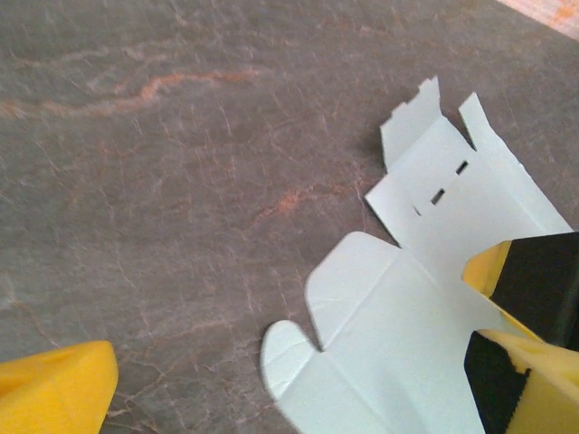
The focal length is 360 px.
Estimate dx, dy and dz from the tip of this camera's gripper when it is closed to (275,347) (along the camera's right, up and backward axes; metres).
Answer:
(-0.007, -0.040, -0.110)

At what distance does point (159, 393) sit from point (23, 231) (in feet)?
0.340

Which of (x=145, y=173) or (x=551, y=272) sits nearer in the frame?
(x=551, y=272)

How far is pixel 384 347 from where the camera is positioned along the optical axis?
23.3 centimetres

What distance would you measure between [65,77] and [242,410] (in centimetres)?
21.2

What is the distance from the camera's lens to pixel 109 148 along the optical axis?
7.95 inches

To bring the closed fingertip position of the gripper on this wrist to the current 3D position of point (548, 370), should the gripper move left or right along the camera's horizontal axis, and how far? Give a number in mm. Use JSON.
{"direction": "right", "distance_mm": 50}

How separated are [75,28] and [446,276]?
1.012 feet

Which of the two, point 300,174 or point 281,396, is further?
point 300,174

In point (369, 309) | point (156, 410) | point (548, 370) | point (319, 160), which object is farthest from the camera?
point (319, 160)

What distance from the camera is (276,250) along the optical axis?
0.736 feet

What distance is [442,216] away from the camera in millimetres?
298

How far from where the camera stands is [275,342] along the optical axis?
0.205 metres

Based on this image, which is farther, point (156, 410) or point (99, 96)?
point (99, 96)

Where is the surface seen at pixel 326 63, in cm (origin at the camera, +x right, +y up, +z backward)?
(3.5, 13.0, -29.9)

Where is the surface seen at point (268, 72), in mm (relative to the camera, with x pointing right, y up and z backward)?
(-13, 110, -270)

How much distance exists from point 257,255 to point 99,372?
0.135m

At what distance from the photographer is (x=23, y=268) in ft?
0.548

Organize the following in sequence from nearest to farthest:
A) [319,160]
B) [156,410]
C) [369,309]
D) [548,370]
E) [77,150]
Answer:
[548,370]
[156,410]
[77,150]
[369,309]
[319,160]

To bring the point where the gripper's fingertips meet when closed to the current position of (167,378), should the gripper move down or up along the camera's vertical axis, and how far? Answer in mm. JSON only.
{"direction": "down", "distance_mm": 46}

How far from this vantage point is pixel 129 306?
18.1cm

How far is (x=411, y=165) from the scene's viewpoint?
30.0cm

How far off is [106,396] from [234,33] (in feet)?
0.847

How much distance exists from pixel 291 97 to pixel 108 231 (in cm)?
16.4

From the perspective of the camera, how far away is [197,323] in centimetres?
19.1

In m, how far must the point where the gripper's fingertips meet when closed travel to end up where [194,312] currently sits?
0.112

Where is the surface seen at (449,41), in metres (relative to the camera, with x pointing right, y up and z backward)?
(0.184, 0.198, -0.396)
